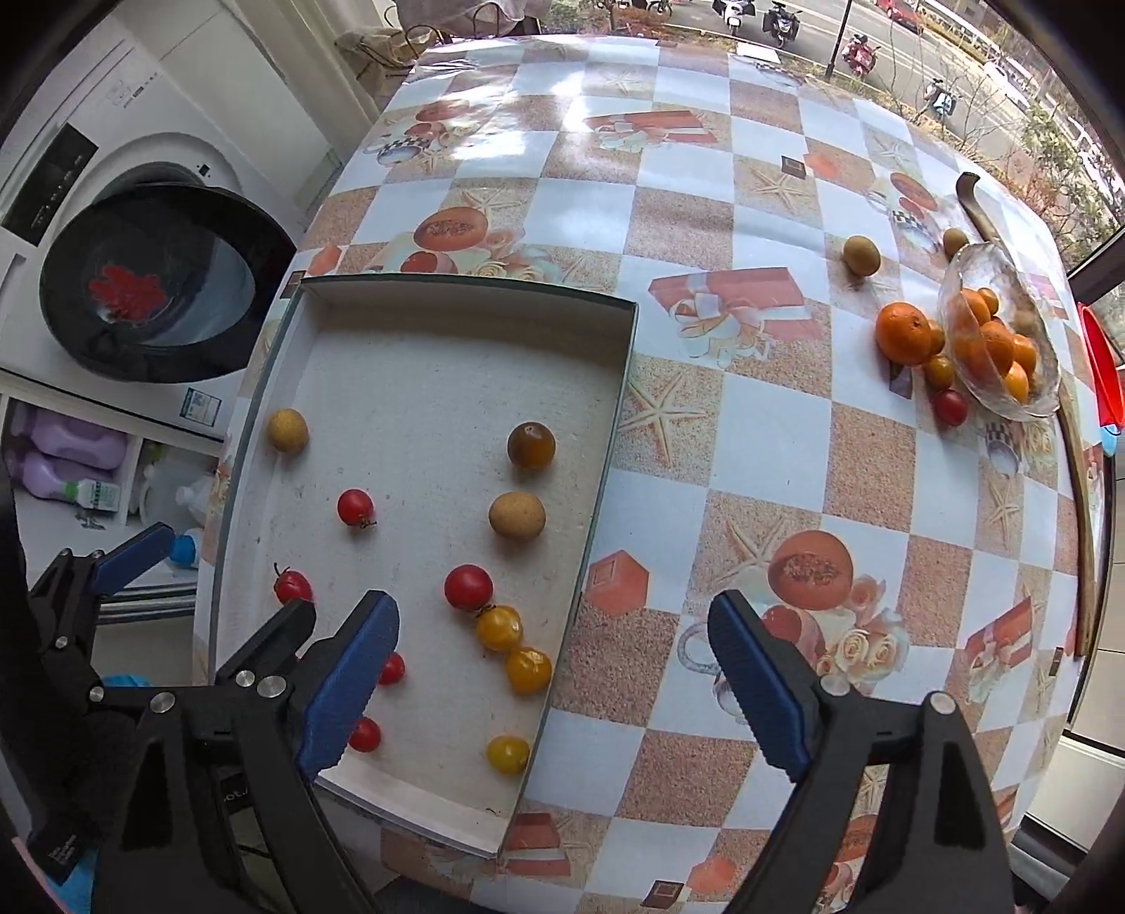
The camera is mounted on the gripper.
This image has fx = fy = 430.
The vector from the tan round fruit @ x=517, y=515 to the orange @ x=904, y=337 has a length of 0.24m.
